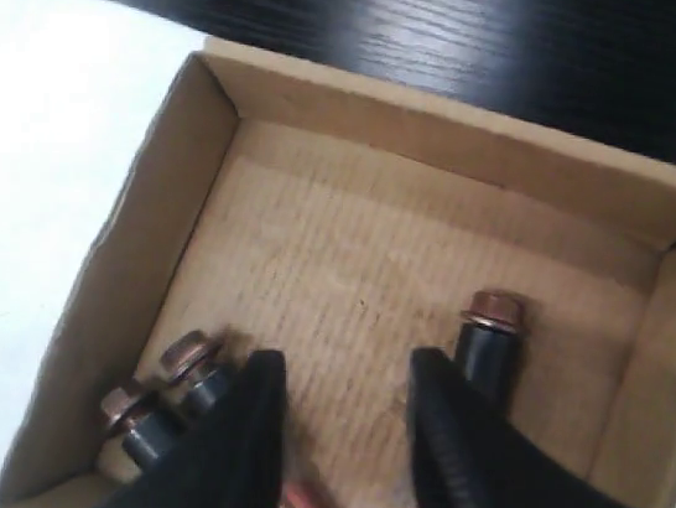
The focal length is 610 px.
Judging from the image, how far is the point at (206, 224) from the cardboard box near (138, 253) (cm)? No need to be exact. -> 3
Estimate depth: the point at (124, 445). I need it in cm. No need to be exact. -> 20
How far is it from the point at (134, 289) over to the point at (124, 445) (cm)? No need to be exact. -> 5
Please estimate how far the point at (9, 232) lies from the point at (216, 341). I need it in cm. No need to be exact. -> 9
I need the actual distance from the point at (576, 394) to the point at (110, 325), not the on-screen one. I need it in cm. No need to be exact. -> 15
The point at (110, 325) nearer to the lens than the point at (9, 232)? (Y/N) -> Y
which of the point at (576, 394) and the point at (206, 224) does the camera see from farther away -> point at (206, 224)
